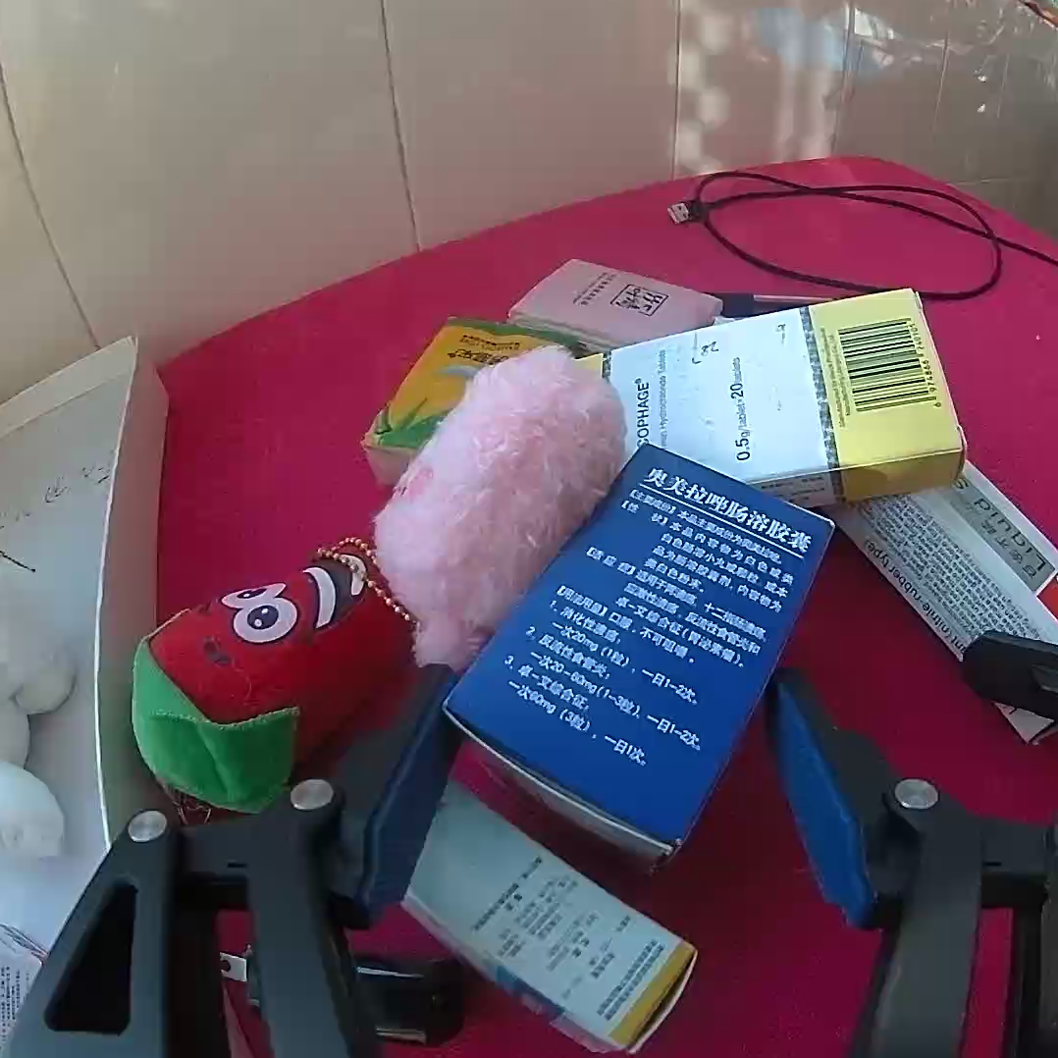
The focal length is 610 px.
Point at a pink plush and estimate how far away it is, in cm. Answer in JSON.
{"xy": [519, 464], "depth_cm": 11.6}
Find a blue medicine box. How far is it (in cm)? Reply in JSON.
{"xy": [617, 690], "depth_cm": 10.1}
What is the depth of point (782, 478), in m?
0.15
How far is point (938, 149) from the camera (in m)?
0.55
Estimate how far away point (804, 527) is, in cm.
12.0
